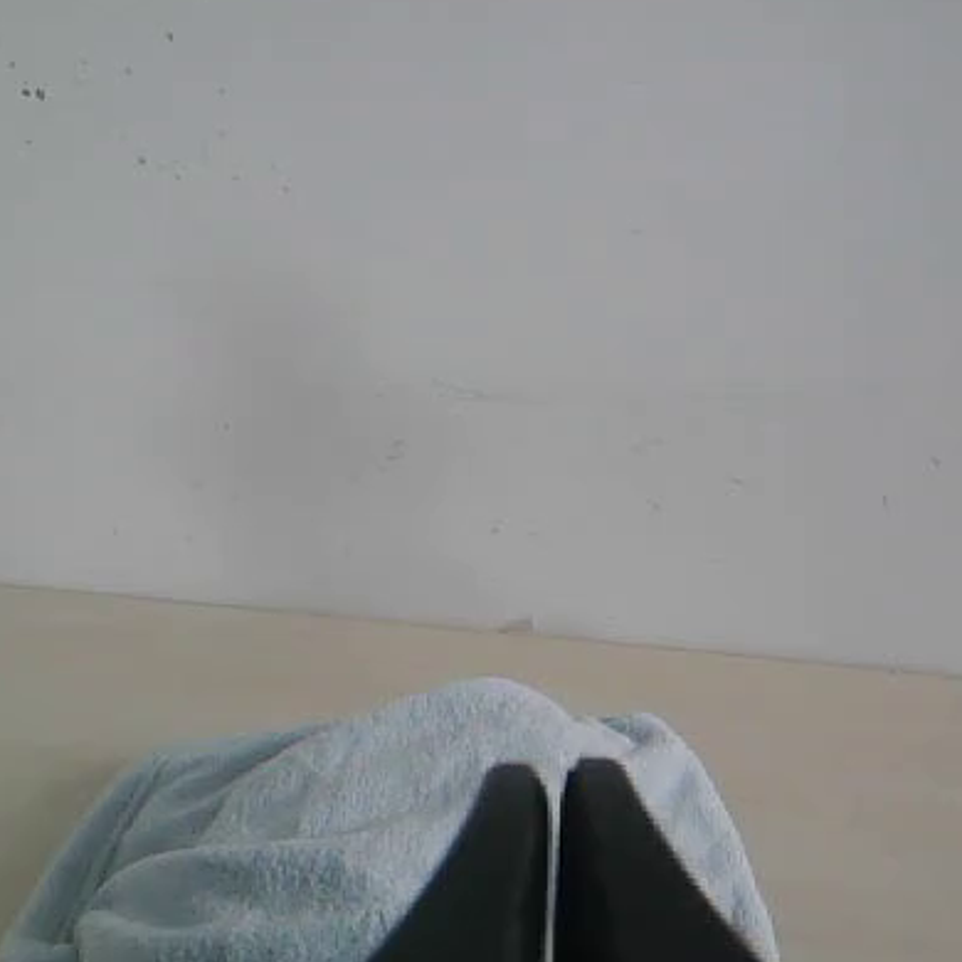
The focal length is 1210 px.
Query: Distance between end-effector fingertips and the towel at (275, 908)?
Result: Roughly 23 centimetres.
